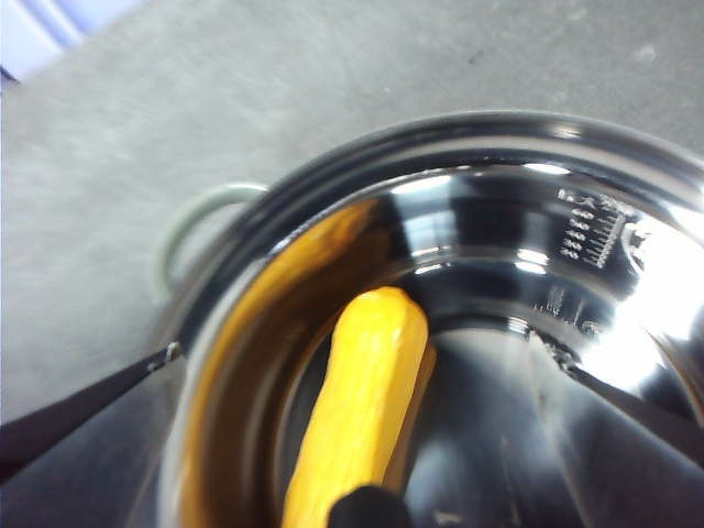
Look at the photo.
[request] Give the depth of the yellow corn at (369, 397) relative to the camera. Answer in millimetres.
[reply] It's roughly 210 mm from the lens.
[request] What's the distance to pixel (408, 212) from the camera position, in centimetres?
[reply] 22.1 cm, roughly.
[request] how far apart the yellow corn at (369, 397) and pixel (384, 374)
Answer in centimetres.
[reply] It's about 1.2 cm.
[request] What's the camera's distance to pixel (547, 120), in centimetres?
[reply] 19.4 cm from the camera.
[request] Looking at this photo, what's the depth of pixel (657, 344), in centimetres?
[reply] 21.1 cm, roughly.
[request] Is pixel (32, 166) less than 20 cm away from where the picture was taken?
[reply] no
